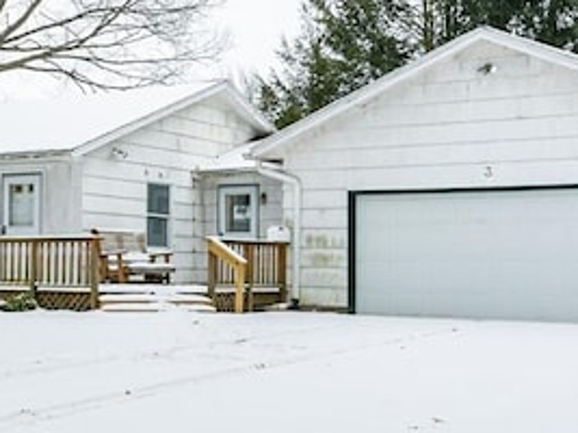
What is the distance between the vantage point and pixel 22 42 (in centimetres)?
2777

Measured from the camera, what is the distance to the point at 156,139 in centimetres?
1754

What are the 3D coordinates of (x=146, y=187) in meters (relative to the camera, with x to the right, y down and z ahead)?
(-2.42, -0.50, 17.33)

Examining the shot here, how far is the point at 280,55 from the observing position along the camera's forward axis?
29859mm

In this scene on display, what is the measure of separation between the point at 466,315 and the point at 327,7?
16.3 m

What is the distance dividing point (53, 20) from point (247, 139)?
9866mm

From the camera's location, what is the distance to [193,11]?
27.9m

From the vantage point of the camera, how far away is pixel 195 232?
728 inches

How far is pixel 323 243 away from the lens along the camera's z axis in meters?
15.6

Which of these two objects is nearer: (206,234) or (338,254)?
(338,254)

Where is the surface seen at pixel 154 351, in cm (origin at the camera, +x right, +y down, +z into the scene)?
(-130, 131, 990)

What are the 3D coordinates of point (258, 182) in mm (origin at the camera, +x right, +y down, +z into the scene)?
(-542, -588, 18076)

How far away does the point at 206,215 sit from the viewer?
736 inches

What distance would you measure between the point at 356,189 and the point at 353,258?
103 cm

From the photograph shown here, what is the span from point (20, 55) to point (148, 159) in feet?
40.7

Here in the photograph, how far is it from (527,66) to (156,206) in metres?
6.70

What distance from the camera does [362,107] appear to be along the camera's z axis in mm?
15405

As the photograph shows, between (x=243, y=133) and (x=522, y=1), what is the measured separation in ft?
28.0

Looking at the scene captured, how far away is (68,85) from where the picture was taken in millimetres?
28630
